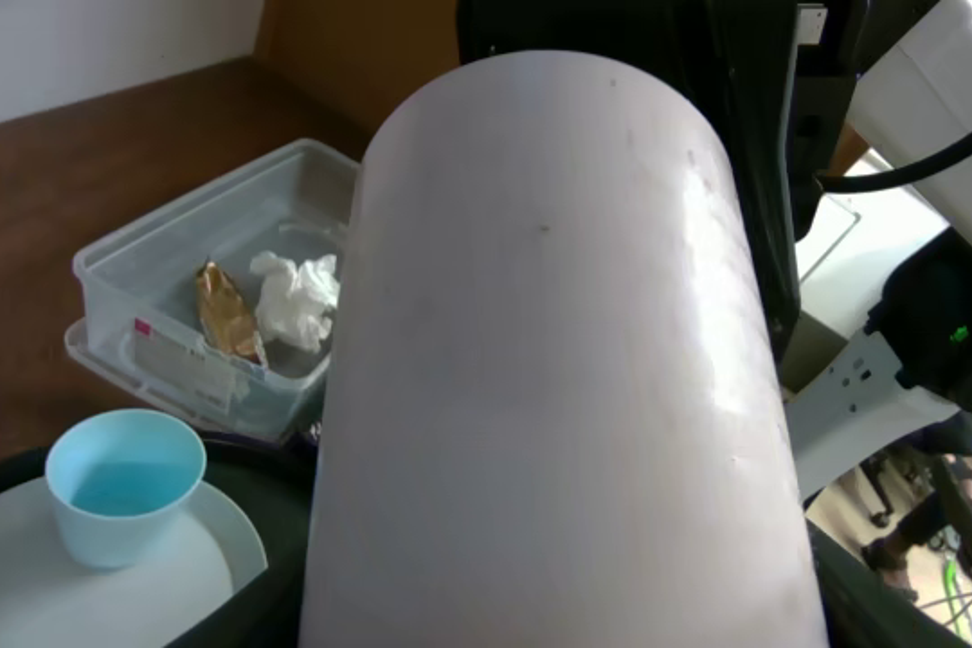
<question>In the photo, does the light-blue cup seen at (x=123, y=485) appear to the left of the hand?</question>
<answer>yes</answer>
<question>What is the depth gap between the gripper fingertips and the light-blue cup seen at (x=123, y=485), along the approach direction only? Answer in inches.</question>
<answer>about 8.7 inches</answer>
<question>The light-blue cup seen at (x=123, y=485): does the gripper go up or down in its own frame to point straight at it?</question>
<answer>down</answer>
